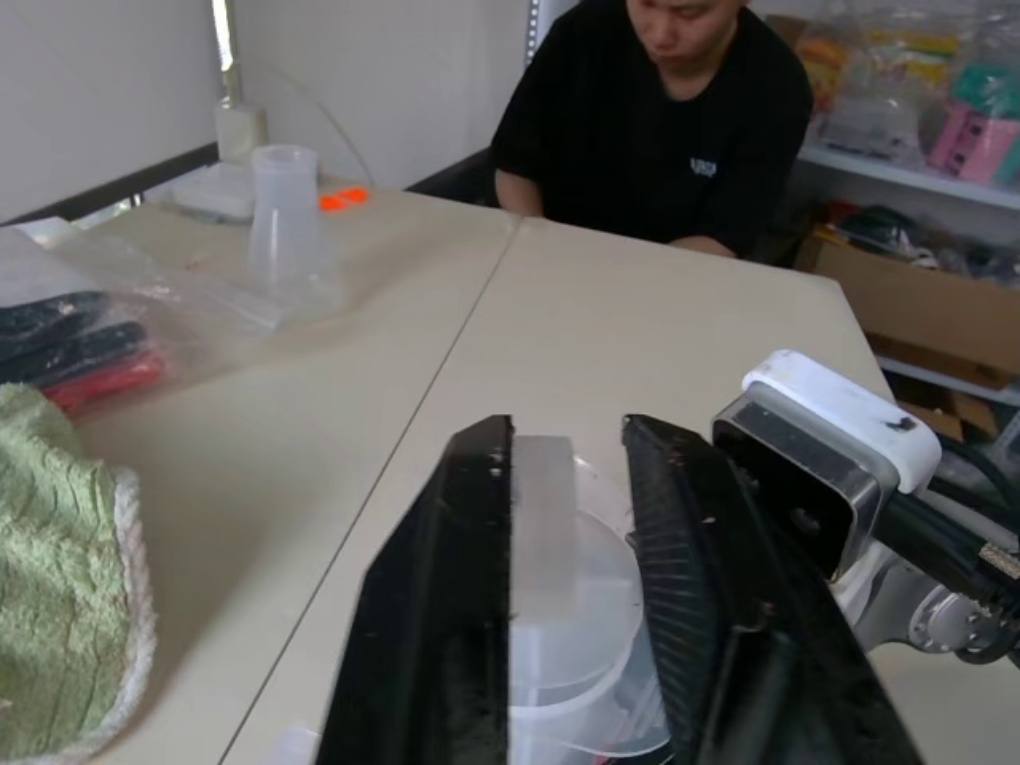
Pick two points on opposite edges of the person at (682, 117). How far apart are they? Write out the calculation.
Real size ~ 45.6 cm
Endpoints: (516, 84), (802, 142)
Size in pixels = sqrt((802 - 516)**2 + (142 - 84)**2) = 292 px
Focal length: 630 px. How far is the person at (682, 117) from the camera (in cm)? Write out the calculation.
Distance = focal length * real size / size in pixels = 630 * 45.6 / 292 = 98.4 cm
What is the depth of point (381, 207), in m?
0.755
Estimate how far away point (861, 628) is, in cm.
21.9
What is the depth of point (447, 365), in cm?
50.7
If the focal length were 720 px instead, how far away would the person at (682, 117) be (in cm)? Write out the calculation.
Distance = focal length * real size / size in pixels = 720 * 45.6 / 292 = 112.4 cm
